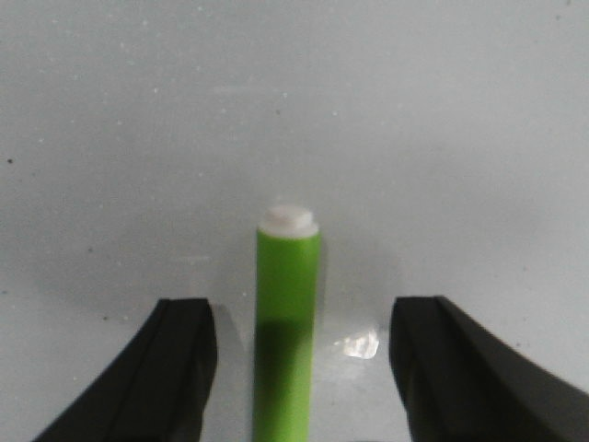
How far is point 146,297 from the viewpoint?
0.129m

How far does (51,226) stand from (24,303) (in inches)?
0.94

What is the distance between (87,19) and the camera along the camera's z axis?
4.50 inches

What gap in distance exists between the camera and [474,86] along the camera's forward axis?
12.0 centimetres

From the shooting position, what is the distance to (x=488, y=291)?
0.132 meters

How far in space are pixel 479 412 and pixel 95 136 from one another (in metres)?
0.107

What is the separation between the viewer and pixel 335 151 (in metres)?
0.123

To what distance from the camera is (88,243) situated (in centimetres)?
12.5

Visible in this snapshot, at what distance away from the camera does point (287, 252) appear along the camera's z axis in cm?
11.0

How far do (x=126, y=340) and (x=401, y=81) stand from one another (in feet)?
0.344

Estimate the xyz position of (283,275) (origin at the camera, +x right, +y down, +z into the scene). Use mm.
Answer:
(-2, 16, 112)

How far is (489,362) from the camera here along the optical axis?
0.079 meters

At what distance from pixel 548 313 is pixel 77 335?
0.447 ft

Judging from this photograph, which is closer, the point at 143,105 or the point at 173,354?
the point at 173,354

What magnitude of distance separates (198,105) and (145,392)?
72 mm

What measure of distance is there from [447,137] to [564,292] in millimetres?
58

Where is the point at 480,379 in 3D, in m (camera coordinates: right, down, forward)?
(0.033, 0.030, 0.080)

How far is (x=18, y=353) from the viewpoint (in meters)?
0.131

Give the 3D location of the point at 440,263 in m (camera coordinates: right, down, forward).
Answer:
(0.042, 0.015, 0.130)

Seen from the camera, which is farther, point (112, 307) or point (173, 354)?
point (112, 307)
